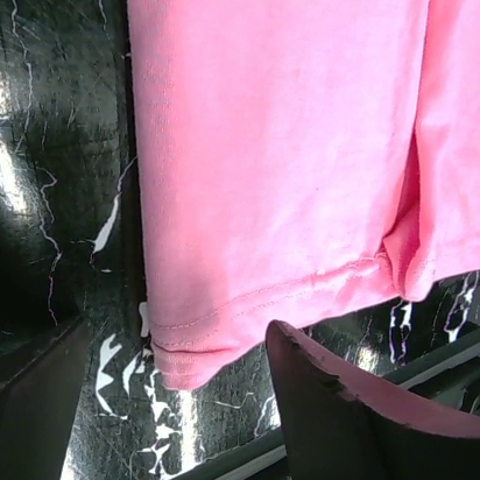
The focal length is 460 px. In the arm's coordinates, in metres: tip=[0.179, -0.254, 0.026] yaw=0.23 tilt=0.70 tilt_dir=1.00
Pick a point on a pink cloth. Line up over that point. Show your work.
Pink cloth: pixel (337, 140)
Where the gripper would land: (162, 324)
Gap right in the picture ≈ 0.076 m
Gap up in the picture ≈ 0.057 m
Picture right, in the arm's axes = (cos(yaw), sin(yaw)) = (cos(0.23), sin(0.23)) = (0.974, 0.228)
Picture up, in the arm's axes = (-sin(yaw), cos(yaw)) = (-0.228, 0.974)
Move = gap right × picture right + gap up × picture up = 0.076 × (0.974, 0.228) + 0.057 × (-0.228, 0.974) = (0.061, 0.073) m
Goal = tip + move = (0.179, -0.254) + (0.061, 0.073) = (0.240, -0.181) m
Length of the move = √(0.061² + 0.073²) = 0.095 m
Lined up before the move (within 0.02 m)? 0.095 ≥ 0.02, so no
